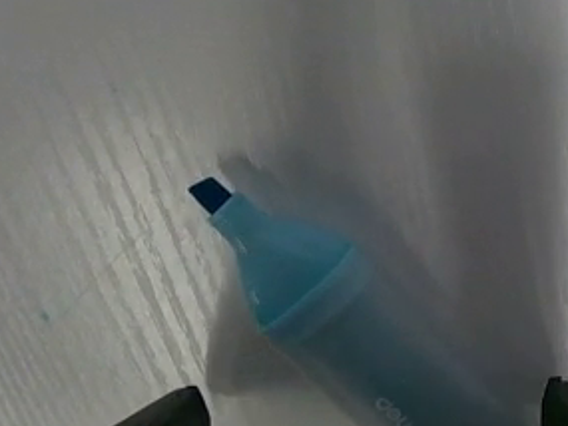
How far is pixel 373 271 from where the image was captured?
14.0 centimetres

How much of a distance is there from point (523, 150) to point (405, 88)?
0.87 inches

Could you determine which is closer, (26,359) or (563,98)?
(563,98)

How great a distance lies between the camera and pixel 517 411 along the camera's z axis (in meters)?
0.146

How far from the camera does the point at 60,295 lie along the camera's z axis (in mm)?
157

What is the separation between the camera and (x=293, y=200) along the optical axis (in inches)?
5.54

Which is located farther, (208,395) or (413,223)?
(208,395)

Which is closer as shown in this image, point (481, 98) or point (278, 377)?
point (481, 98)

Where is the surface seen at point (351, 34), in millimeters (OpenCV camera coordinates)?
(11, -28, 130)

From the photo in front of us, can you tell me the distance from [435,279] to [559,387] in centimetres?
2.9

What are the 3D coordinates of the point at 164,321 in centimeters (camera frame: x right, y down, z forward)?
(-2.3, 2.1, 15.5)

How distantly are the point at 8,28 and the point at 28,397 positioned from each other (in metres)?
0.073

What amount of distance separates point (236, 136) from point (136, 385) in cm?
5.7

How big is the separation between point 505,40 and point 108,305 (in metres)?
0.088

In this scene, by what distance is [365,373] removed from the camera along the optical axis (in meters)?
0.138

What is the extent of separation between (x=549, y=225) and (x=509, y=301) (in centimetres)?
1.6

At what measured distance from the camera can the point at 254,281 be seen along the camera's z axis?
0.138 m

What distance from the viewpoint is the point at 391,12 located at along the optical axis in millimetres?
127

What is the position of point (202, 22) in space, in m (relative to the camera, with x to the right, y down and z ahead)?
(-0.013, -0.030, 0.134)

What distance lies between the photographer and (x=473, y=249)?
13.7 cm

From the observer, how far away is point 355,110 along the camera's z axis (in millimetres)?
134
